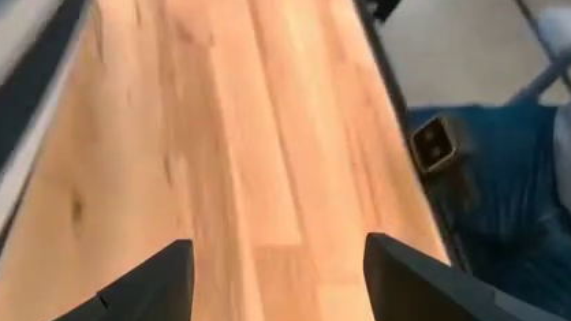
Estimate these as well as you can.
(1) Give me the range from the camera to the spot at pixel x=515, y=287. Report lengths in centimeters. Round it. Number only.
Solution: 77
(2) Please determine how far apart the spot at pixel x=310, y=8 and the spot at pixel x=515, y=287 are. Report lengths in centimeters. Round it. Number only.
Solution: 58
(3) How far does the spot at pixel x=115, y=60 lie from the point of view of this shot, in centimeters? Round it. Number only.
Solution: 37
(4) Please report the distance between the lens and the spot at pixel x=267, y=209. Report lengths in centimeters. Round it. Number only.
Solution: 36
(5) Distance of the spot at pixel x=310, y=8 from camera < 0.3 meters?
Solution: nope
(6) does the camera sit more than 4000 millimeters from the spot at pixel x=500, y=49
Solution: nope
